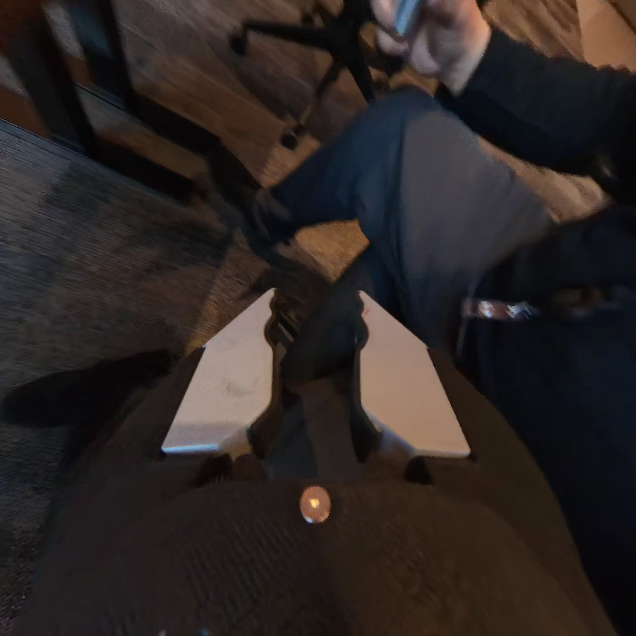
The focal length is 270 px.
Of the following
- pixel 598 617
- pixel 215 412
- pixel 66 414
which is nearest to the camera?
pixel 598 617

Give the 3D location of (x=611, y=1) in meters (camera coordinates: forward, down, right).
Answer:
(3.162, -3.747, 3.480)

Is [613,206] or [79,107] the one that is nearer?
[613,206]

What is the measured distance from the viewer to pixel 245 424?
6.8 cm

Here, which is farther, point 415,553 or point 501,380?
point 501,380

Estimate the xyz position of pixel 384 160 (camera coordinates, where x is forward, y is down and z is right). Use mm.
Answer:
(322, -190, 80)

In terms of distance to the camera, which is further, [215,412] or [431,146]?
[431,146]

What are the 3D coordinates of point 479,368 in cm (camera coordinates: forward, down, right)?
(22.8, 4.3, 13.8)

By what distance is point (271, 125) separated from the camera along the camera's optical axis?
0.94 meters

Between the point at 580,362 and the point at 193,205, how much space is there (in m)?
0.87

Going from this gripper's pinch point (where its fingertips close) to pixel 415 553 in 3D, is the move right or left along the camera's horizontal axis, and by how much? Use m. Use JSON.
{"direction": "right", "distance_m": 0.016}

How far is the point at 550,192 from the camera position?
165.9cm

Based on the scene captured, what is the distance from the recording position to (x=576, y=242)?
0.710ft

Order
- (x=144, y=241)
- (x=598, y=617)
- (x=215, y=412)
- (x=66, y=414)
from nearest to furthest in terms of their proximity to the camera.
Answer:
(x=598, y=617) < (x=215, y=412) < (x=66, y=414) < (x=144, y=241)

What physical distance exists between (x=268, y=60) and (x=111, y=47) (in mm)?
603

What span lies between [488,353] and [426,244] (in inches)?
5.12

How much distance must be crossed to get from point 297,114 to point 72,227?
837 mm

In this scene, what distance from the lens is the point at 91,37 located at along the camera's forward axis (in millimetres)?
597

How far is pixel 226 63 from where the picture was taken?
92.5 centimetres

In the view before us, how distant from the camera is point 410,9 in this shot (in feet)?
0.73

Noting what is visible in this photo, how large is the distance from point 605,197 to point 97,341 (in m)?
2.83

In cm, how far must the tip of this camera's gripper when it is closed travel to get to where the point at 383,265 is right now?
19.7

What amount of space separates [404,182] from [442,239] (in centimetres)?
7.9

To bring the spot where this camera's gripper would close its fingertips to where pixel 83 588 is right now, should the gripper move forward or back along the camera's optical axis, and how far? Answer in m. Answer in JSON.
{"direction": "back", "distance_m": 0.111}

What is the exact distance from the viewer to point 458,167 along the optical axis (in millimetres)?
296

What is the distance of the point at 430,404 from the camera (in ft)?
0.24

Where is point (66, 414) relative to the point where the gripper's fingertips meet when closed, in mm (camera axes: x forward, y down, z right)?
(408, 217, -527)
